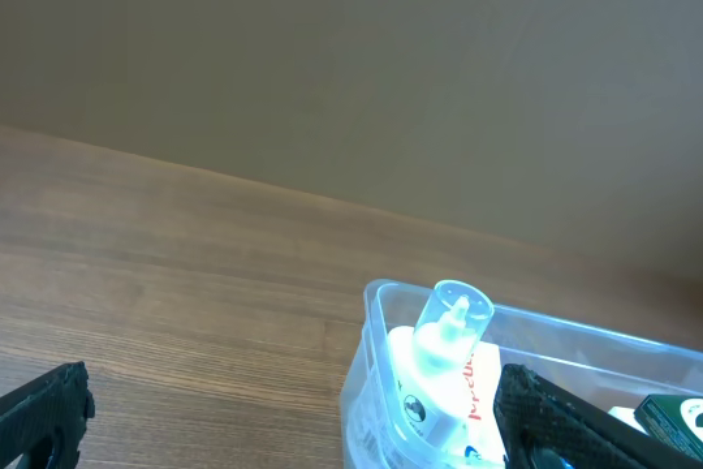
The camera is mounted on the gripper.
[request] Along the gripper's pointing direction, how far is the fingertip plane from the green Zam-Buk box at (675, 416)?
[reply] 12.7 centimetres
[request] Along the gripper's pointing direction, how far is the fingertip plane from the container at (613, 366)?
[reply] 16.3 centimetres
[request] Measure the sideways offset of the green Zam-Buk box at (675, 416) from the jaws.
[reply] 25.3 centimetres right
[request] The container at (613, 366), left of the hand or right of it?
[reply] right
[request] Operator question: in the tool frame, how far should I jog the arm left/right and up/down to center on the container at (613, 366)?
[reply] 23.4 centimetres right / 14.9 centimetres down
